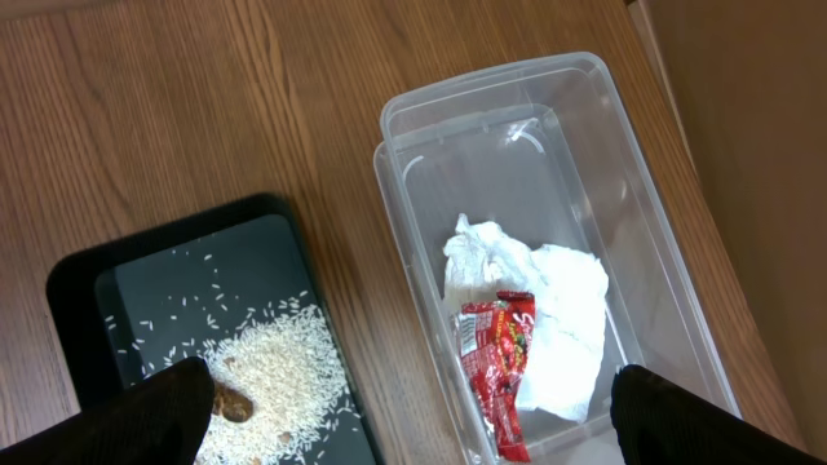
(1) Teleop check — nudging the hand 3 inches forward, would it still be short of the red wrapper? (Y/N)
Solution: Y.
(2) Must the jaws be moved left so they line up with the red wrapper? (Y/N)
Solution: N.
